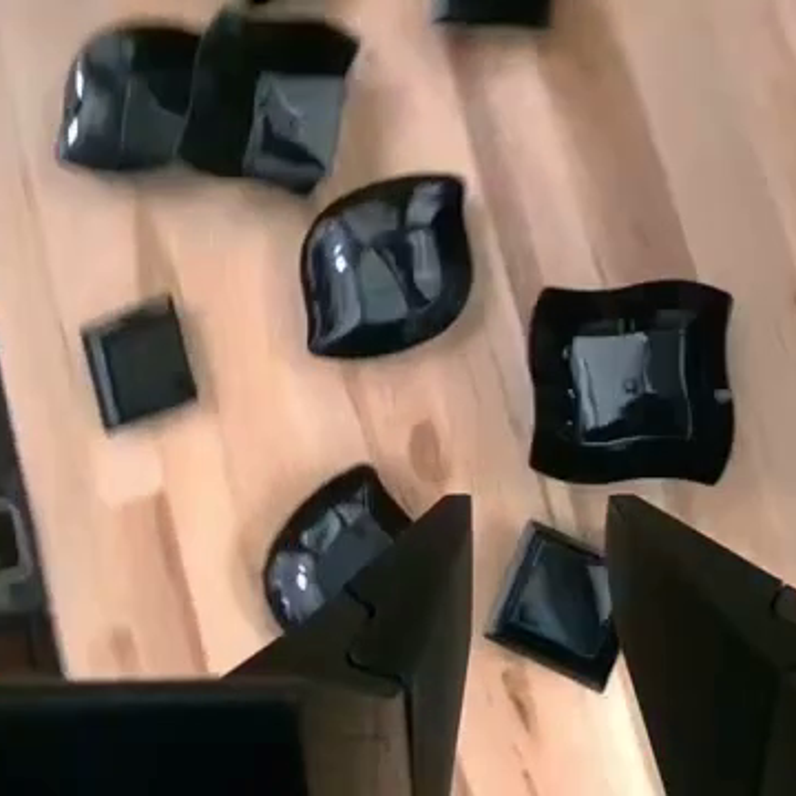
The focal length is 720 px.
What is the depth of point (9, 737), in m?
0.035
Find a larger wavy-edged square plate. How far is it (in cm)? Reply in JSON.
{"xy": [631, 381], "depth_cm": 33.0}
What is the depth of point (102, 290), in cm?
41.9
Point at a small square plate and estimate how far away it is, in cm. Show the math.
Pixel: (553, 595)
Opposite edges: (539, 660), (592, 551)
Size in pixels = sqrt((592 - 539)^2 + (660 - 551)^2) = 121 px
Actual size ≈ 6.0 cm
Distance = focal length * actual size / size in pixels = 720 * 6.0 / 121 = 35.7 cm
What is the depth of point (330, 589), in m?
0.359
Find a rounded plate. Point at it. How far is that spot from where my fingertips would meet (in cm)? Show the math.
Where the fingertips would meet: at (550, 519), depth ≈ 10.9 cm
Rounded plate: at (330, 549), depth ≈ 35.7 cm
Ahead = object depth - fingertip depth = 35.7 - 10.9 = 24.8 cm
Right of the fingertips ≈ -8.5 cm
Down from the fingertips ≈ 5.7 cm
Straight-line distance = sqrt(ahead^2 + right^2 + down^2) = sqrt(24.8^2 + (-8.5)^2 + 5.7^2) = 26.8 cm
